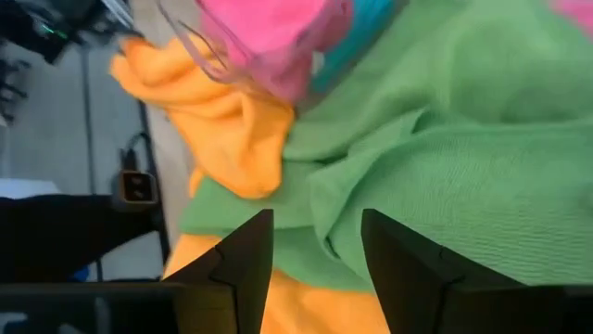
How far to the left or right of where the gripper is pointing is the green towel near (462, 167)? Relative to the jaws, the side-to-side position of the green towel near (462, 167) is 9.9 cm to the right.
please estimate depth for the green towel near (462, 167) From the viewpoint of this photo, the green towel near (462, 167) is 19.4 cm away.
